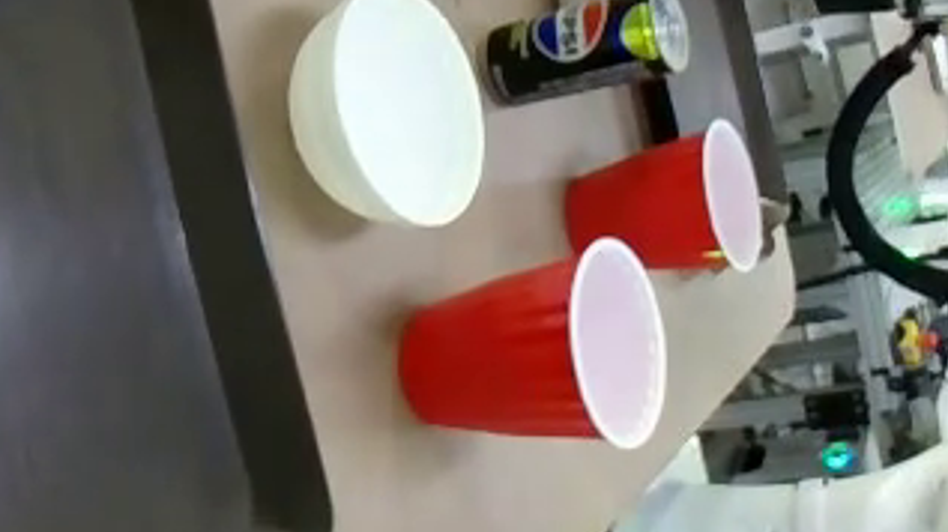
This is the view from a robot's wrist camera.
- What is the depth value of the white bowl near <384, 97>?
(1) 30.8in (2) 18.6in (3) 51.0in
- (2)
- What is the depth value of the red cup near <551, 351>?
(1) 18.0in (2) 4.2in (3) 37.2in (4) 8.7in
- (1)
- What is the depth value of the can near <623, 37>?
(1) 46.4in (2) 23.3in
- (2)
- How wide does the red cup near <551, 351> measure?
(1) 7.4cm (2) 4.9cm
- (1)
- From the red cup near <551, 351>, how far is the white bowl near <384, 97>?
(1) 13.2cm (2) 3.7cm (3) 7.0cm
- (1)
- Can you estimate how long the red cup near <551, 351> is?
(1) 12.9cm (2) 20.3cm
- (1)
